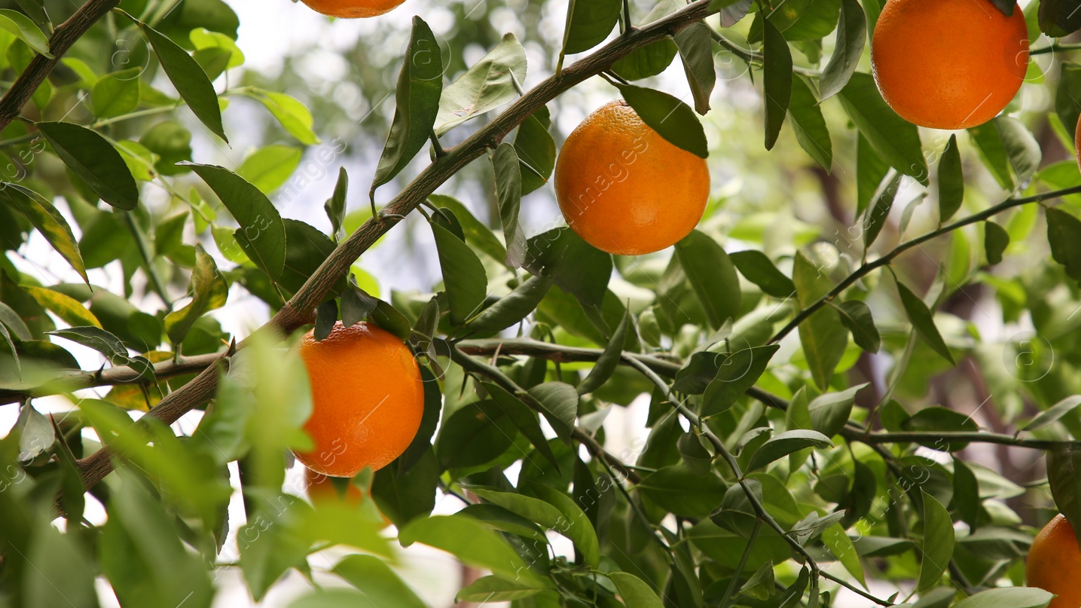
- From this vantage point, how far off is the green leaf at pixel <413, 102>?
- It's about 53.4 cm away.
